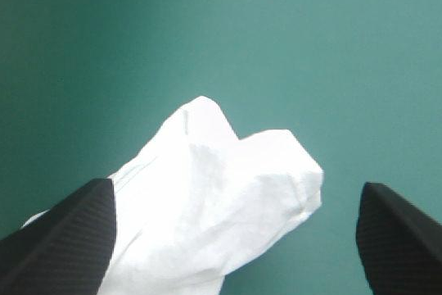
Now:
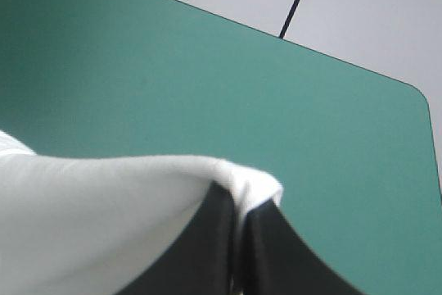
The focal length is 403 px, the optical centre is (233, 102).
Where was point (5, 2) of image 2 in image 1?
out of view
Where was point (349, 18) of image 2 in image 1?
out of view
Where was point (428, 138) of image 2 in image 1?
out of view
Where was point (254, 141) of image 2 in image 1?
[348, 58]
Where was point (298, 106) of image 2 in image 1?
out of view
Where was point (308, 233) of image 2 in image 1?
out of view
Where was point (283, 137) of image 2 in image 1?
[396, 46]
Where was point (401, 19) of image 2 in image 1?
out of view
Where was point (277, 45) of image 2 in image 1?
out of view
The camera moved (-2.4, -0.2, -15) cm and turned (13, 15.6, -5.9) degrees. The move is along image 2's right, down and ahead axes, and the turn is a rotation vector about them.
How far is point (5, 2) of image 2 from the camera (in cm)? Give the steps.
Same point in image 1: out of view, so can't triangulate
Depth ≈ 46.0 cm
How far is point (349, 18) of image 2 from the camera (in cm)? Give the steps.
Same point in image 1: out of view, so can't triangulate
Depth ≈ 187.8 cm
